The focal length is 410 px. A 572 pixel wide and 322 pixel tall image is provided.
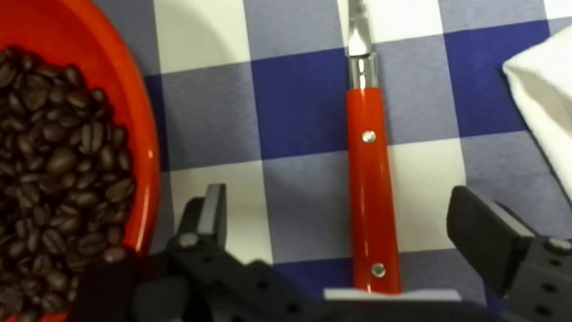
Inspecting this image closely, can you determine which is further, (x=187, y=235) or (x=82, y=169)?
(x=82, y=169)

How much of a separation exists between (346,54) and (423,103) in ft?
0.123

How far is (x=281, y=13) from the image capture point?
177 millimetres

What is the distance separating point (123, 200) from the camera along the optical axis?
15.9 cm

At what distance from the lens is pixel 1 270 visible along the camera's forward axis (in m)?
0.157

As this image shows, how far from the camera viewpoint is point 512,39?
0.566 feet

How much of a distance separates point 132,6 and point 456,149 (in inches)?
5.98

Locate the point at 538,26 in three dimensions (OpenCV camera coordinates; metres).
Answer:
(0.101, -0.054, 0.172)

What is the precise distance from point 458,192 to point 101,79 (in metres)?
0.146

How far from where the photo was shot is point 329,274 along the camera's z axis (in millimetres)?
171

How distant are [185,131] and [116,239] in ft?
0.172

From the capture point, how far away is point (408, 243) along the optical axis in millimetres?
171

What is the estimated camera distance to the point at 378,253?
0.529ft

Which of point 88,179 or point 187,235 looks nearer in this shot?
point 187,235

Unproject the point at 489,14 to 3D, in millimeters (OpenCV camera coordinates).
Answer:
(82, -60, 173)

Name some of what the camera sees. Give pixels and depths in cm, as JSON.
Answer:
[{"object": "red handle", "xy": [371, 176], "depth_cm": 16.2}]

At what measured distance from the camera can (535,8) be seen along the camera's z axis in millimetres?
173
